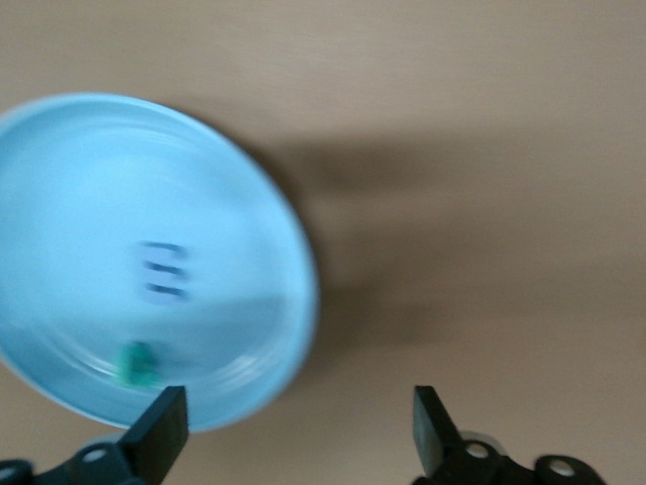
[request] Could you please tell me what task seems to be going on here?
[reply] Possibly handling items on a plate
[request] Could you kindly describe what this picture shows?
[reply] A slightly blurry view past two dark gripper fingers shows a round blue plate with dark markings and a small green object on it, resting on a plain beige-brown surface with shadows to the right.
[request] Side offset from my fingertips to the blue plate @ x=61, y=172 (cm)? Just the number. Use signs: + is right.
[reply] -12.8
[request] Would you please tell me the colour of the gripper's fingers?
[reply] Black
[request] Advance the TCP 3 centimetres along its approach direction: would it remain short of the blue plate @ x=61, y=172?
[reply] yes
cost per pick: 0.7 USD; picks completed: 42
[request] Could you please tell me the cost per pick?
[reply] The cost per pick is 0.7 USD.
